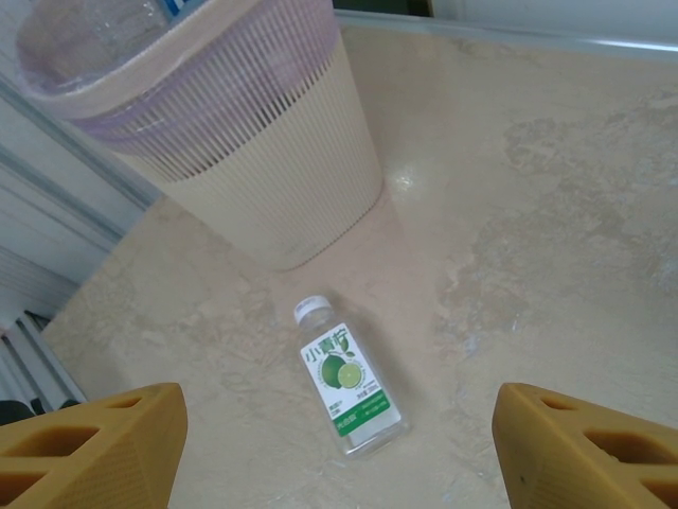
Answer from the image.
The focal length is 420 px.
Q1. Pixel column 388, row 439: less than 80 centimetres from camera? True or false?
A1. True

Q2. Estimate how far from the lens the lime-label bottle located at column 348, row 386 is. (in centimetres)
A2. Estimated at 37.8 centimetres.

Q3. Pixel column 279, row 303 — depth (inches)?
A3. 19.6 inches or so.

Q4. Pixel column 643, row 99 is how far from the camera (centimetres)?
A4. About 46.0 centimetres.

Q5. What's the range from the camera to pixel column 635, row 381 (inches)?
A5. Close to 13.3 inches.

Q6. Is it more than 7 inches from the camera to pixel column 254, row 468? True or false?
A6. True

